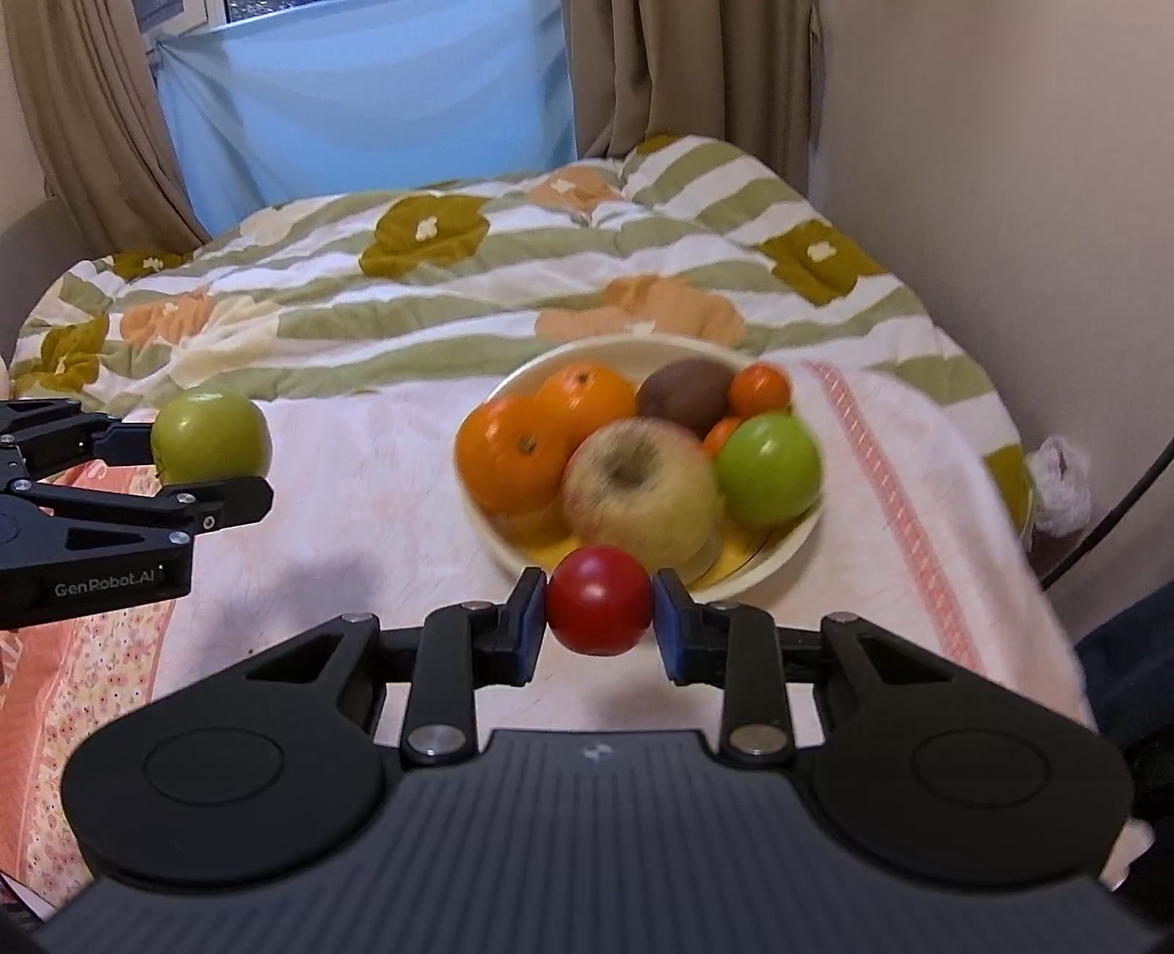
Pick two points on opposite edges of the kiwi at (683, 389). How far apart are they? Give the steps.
True span ≈ 5.0 cm
Edges: (648, 377), (728, 406)
Span in the image = √((728 − 648)² + (406 − 377)²) = 85 px
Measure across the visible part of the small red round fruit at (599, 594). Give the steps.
True span ≈ 2.8 cm
Edges: (599, 546), (599, 656)
Span in the image = 656 − 546 = 110 px
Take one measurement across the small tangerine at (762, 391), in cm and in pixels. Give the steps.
True span ≈ 3.6 cm
Edges: (728, 391), (790, 391)
Span in the image = 790 − 728 = 62 px
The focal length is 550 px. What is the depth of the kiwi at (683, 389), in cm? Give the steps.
Depth = focal length × true span ÷ span in the image = 550 × 5.0 ÷ 85 = 32.4 cm
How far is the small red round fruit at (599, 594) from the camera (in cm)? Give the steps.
Depth = focal length × true span ÷ span in the image = 550 × 2.8 ÷ 110 = 14.0 cm
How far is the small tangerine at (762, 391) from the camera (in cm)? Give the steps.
Depth = focal length × true span ÷ span in the image = 550 × 3.6 ÷ 62 = 31.9 cm
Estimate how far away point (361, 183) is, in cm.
128.0
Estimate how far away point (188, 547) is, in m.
0.123
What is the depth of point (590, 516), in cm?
23.6
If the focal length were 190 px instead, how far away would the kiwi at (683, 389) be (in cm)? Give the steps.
Depth = focal length × true span ÷ span in the image = 190 × 5.0 ÷ 85 = 11.2 cm
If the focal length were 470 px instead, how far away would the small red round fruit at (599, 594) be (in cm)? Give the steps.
Depth = focal length × true span ÷ span in the image = 470 × 2.8 ÷ 110 = 12.0 cm
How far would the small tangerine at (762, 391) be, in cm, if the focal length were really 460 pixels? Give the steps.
Depth = focal length × true span ÷ span in the image = 460 × 3.6 ÷ 62 = 26.7 cm
